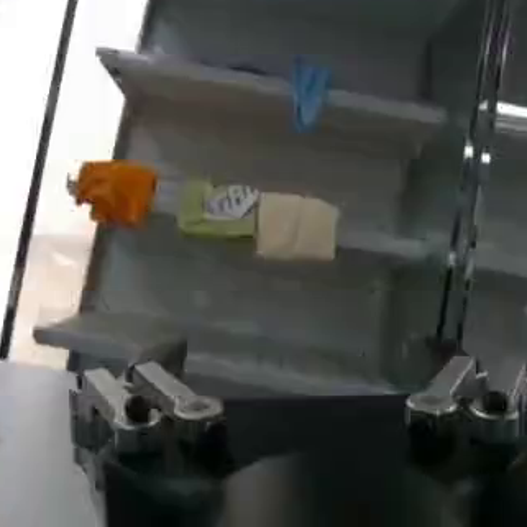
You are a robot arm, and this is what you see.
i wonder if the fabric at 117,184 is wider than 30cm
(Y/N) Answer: N.
